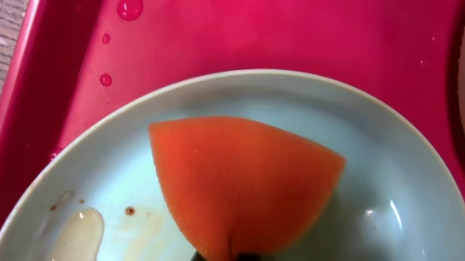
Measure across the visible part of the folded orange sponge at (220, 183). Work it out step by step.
True size ≈ 5.7 cm
Edge pixels: (171, 213), (299, 136)
Size in the image = √((299 − 171)² + (213 − 136)²) = 149 px
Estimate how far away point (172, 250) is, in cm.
10.7
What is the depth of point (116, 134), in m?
0.094
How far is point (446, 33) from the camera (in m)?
0.124
